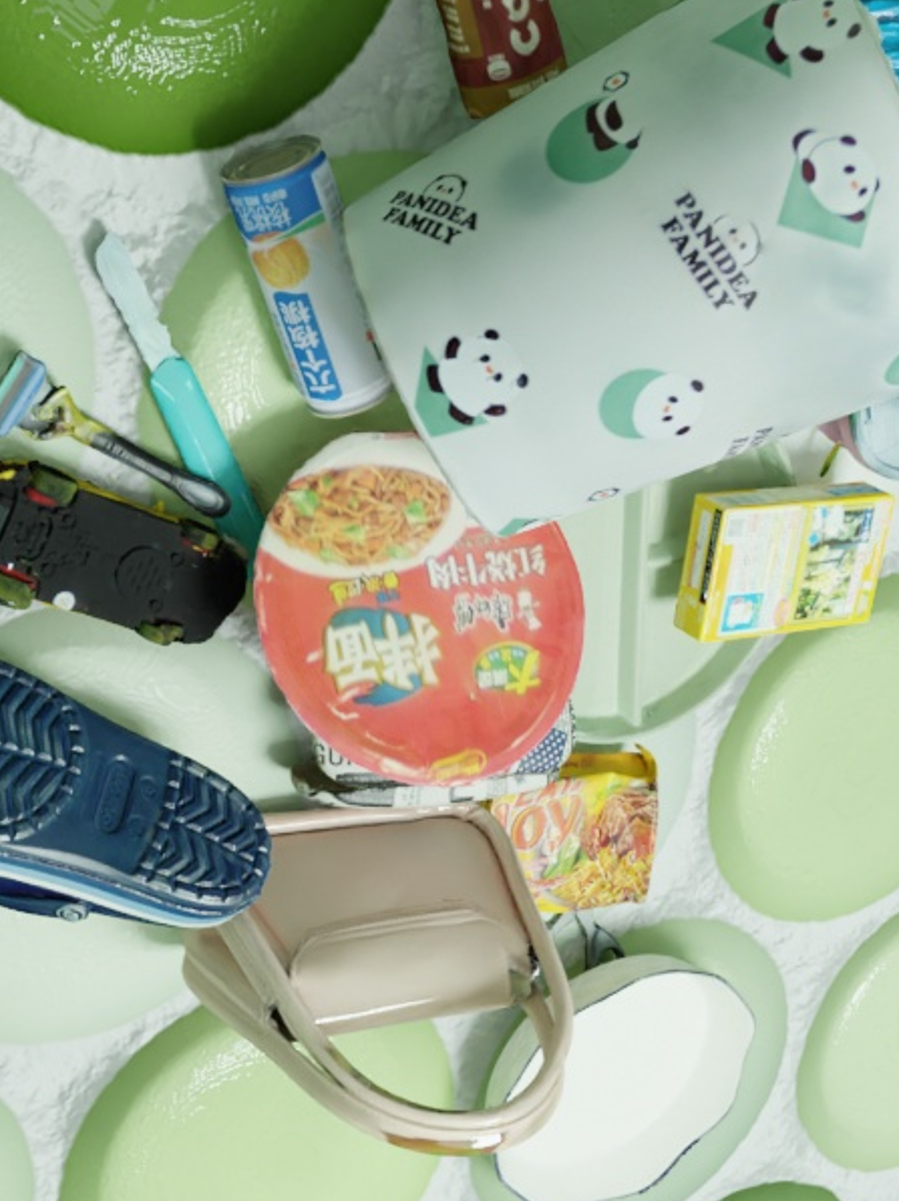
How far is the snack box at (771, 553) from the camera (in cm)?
113.3
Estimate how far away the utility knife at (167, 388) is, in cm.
95.0
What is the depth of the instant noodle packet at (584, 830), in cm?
114.7
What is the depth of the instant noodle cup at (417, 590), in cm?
99.0
